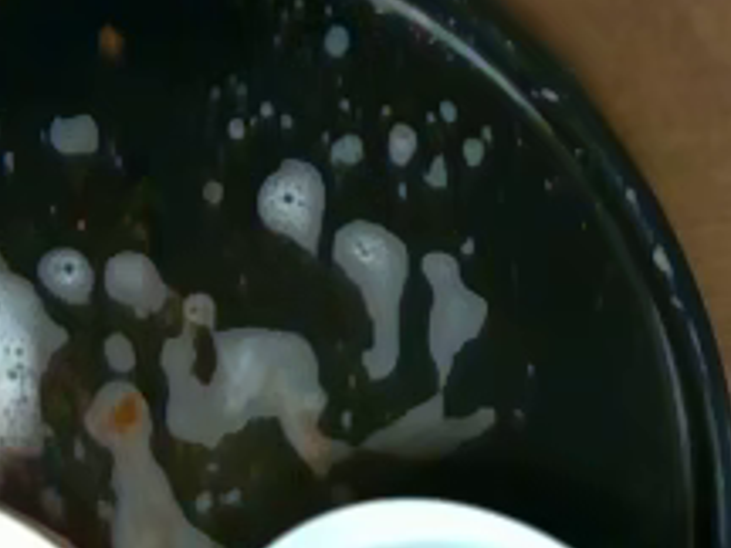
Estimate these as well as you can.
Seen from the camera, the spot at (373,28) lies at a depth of 12.8 inches.
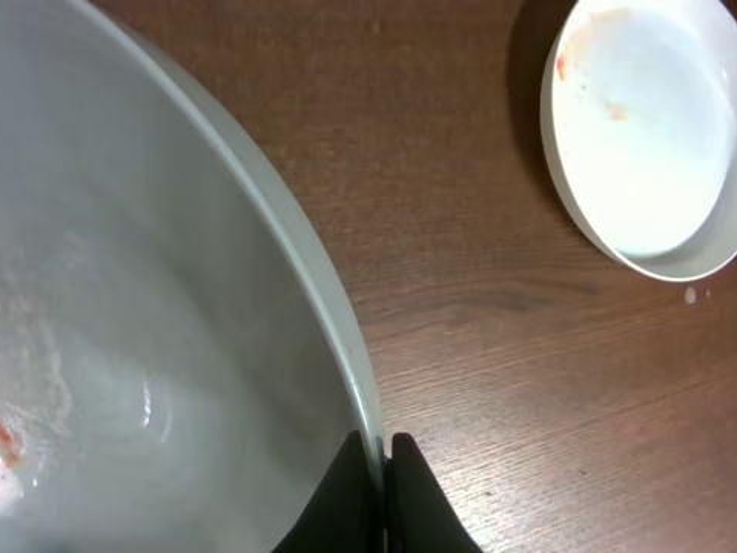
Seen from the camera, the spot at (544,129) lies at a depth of 10.7 inches.
